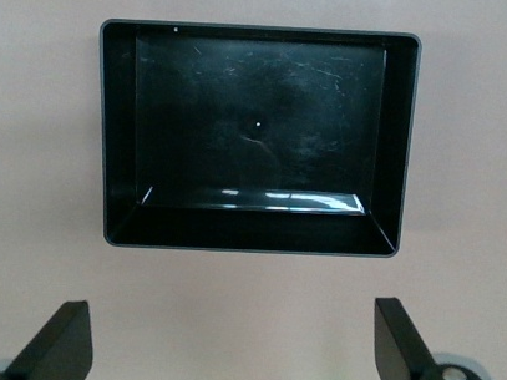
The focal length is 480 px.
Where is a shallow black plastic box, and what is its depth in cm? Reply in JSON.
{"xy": [254, 136], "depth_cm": 59.8}
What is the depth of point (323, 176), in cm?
60.8
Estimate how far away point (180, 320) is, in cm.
64.8
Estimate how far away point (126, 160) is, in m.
0.569
